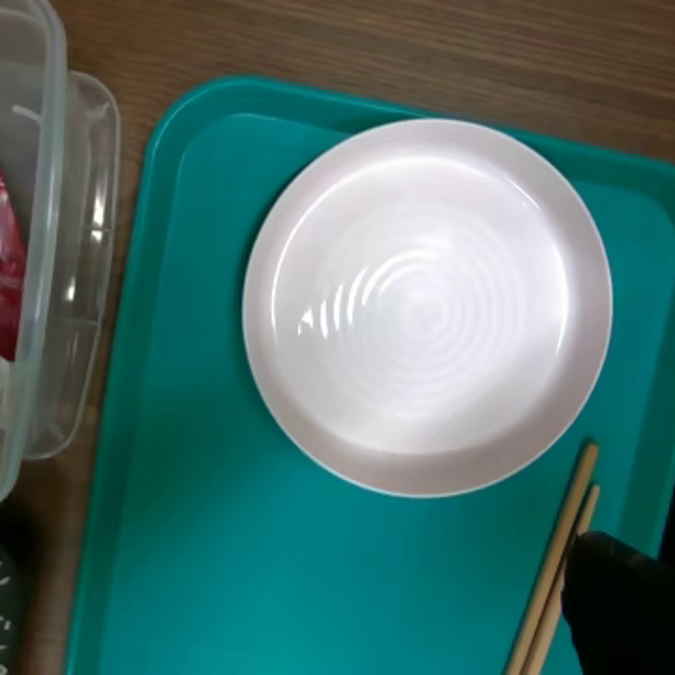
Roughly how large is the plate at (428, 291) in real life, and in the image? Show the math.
Real size ≈ 18.7 cm
Opposite edges: (427, 120), (427, 495)
Size in pixels = 495 - 120 = 375 px
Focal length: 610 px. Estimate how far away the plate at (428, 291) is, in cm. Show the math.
Distance from the camera = focal length · real size / size in pixels = 610 · 18.7 / 375 = 30.4 cm
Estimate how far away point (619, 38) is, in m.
0.320
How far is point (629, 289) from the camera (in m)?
0.329
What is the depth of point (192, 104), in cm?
29.3
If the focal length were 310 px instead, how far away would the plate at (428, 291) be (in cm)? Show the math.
Distance from the camera = focal length · real size / size in pixels = 310 · 18.7 / 375 = 15.5 cm
